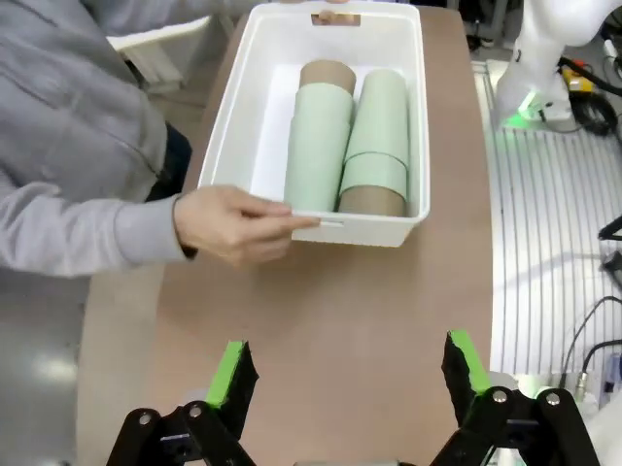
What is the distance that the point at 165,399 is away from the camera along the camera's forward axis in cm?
56.8

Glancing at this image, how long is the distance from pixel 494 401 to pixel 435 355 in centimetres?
48.3

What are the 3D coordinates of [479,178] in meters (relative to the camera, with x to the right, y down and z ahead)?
(0.314, -0.114, 0.600)

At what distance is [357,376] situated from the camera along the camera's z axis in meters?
0.534

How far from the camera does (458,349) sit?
0.114 m

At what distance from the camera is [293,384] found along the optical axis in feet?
1.789

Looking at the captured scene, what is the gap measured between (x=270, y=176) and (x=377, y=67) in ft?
0.847

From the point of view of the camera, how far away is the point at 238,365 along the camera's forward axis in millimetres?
119

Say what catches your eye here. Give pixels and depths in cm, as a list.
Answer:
- basket [238, 116]: 46.6 cm

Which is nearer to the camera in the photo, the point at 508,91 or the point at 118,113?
the point at 118,113

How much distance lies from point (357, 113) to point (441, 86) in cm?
32.7

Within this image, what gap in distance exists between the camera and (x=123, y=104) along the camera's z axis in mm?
581

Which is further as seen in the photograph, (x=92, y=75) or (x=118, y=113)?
(x=118, y=113)

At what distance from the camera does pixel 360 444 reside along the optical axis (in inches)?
19.53

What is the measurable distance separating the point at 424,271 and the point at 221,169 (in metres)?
0.361

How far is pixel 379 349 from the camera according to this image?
1.774ft

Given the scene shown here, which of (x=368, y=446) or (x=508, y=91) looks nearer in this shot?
(x=368, y=446)

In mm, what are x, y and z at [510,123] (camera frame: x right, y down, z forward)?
(514, -298, 775)
